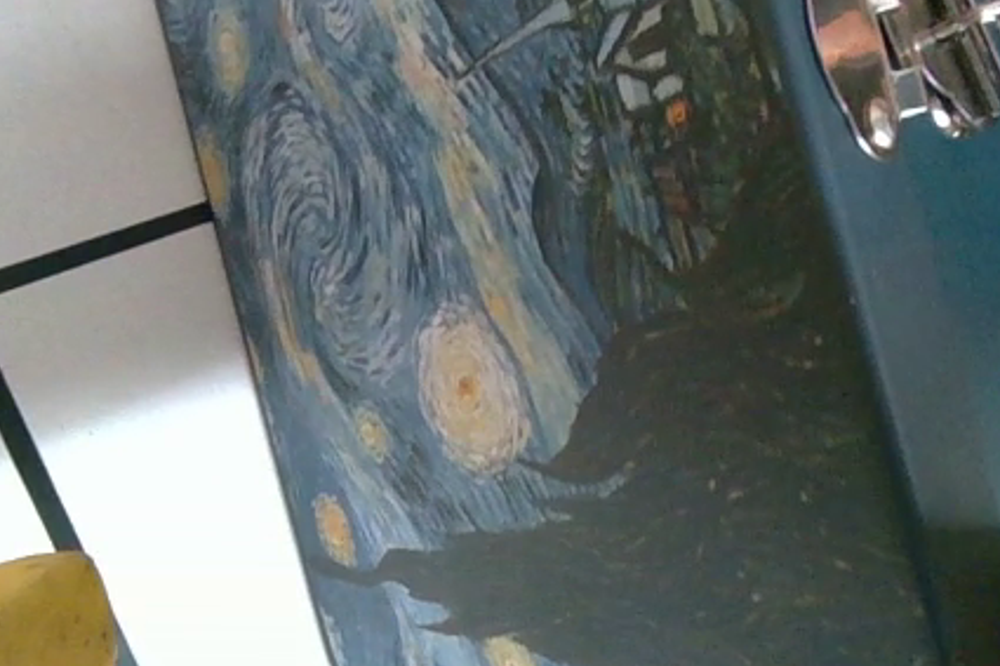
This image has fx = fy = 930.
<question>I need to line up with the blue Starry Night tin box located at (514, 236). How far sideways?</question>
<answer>0.6 cm left</answer>
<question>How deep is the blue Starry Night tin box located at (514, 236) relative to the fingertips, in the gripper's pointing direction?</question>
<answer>3.1 cm</answer>
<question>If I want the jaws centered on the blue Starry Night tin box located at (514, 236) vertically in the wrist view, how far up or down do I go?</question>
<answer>2.6 cm up</answer>
